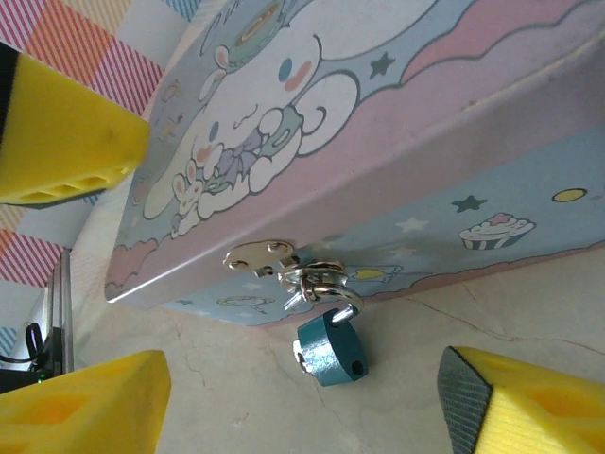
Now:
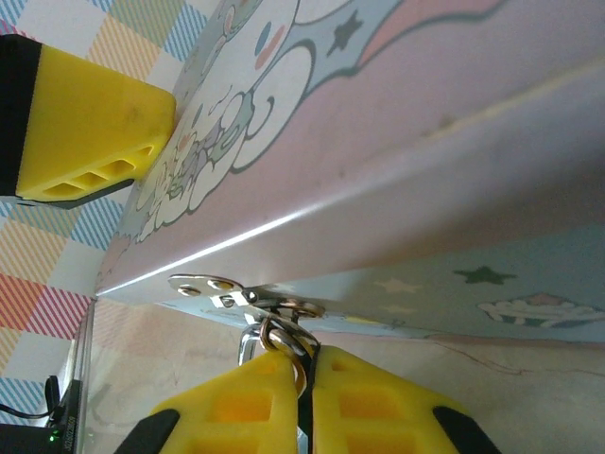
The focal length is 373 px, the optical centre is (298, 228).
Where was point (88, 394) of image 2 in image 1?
[73, 342]
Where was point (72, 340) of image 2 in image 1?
[44, 287]
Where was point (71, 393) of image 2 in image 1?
[53, 341]
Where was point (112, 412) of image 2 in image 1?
[106, 359]
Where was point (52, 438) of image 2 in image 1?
[40, 381]
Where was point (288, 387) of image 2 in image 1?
moved
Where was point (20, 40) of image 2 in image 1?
moved
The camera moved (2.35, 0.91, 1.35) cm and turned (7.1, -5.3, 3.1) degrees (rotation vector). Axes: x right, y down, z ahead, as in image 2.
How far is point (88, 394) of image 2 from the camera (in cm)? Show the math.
Same point in image 1: (73, 342)
Lens distortion: small
Without the rotation = (73, 342) rotated by (-7.1, 5.3, -3.1) degrees = (116, 399)
Parallax in x = 116 - 88 = 28 px
Pixels from centre = 116 - 298 = -182 px
Depth = (focal length × move right - pixels from centre × move ahead) / parallax = (373 × 2.35 - (-182) × 1.35) / 28 = (876.55 - (-245.7)) / 28 = 1122.25 / 28 = 40.1 cm
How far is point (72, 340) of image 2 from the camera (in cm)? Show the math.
Same point in image 1: (44, 287)
Lens distortion: small
Without the rotation = (44, 287) rotated by (-7.1, 5.3, -3.1) degrees = (90, 343)
Parallax in x = 90 - 72 = 18 px
Pixels from centre = 90 - 298 = -208 px
Depth = (focal length × move right - pixels from centre × move ahead) / parallax = (373 × 2.35 - (-208) × 1.35) / 18 = (876.55 - (-280.8)) / 18 = 1157.35 / 18 = 64.3 cm
